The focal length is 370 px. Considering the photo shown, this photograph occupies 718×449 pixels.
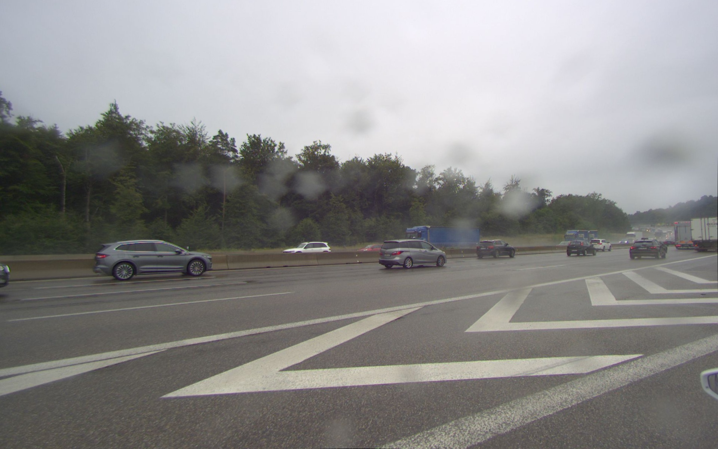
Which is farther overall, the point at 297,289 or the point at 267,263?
the point at 267,263

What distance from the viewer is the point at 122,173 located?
72.7 meters

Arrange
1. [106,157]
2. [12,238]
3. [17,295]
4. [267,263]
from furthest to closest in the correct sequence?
[106,157] → [12,238] → [267,263] → [17,295]

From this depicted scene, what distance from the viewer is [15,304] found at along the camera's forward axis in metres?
8.41

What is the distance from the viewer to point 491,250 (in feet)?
109

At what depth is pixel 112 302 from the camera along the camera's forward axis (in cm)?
1464

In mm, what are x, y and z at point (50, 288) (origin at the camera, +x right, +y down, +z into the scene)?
(-9593, 1823, 11353)

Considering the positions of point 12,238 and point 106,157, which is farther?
point 106,157

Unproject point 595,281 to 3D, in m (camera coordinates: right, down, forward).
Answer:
(7.44, 1.66, 11.73)

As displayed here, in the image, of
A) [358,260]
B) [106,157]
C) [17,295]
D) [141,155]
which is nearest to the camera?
[17,295]

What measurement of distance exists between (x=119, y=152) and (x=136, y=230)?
76.1ft

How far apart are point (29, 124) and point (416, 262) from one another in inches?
3316

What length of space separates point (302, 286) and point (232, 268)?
439 inches

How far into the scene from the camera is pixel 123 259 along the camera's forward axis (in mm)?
15011

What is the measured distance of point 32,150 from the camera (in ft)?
233

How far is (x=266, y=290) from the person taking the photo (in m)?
10.1

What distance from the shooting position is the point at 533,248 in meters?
44.1

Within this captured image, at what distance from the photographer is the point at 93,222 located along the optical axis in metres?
61.8

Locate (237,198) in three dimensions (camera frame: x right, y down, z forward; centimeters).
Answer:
(-2301, -510, 6821)

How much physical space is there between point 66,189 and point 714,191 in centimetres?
10071

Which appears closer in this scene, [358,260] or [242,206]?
[358,260]

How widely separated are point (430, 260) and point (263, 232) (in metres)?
59.4

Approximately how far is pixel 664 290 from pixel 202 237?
6495cm
